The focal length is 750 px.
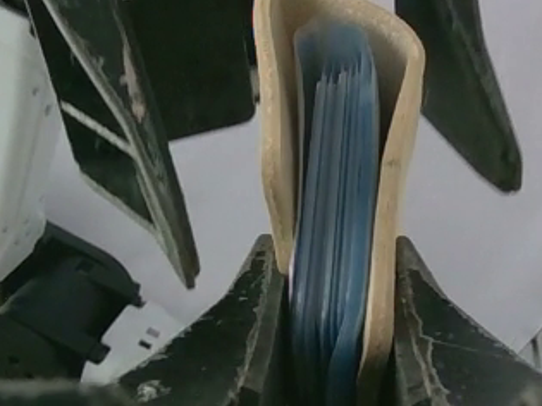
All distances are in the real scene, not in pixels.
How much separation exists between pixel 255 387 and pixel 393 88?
0.216 feet

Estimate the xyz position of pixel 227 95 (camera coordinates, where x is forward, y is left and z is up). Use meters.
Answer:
(0.246, 0.013, 0.036)

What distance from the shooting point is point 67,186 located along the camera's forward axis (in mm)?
795

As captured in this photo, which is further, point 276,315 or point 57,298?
point 57,298

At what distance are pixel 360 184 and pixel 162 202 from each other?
0.078m

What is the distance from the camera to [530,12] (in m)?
0.622

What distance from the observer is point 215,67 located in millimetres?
241

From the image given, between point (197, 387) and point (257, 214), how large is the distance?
2.243 feet

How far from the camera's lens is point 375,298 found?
0.106 meters

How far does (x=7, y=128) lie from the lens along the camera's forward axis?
376mm

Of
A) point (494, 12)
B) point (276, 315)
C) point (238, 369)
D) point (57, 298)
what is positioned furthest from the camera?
point (494, 12)

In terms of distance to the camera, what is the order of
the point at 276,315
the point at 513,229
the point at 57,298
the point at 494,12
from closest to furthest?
the point at 276,315, the point at 57,298, the point at 494,12, the point at 513,229

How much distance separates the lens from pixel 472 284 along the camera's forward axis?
0.740 metres

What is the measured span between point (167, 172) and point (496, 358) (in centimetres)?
11.2

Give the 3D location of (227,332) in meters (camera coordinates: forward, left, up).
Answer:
(0.096, 0.005, -0.016)

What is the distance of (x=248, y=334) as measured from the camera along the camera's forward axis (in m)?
0.095

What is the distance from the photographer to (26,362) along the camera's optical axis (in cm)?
43.4

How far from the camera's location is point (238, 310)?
10.4 centimetres

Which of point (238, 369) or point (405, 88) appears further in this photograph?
point (405, 88)

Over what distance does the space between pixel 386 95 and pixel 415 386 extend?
0.203 ft

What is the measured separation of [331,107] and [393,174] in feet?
0.049

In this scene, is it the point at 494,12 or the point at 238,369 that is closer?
the point at 238,369

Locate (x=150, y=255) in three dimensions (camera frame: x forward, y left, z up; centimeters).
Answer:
(80.8, 12.4, -5.4)
